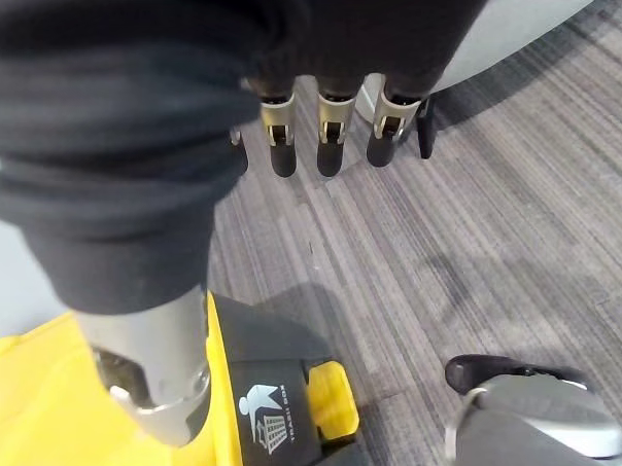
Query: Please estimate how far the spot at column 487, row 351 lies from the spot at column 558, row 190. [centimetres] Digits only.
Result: 32.4
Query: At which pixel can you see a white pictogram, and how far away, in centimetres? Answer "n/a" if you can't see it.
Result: column 271, row 421, 35.2 centimeters
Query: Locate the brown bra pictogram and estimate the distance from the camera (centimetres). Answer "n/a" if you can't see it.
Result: n/a
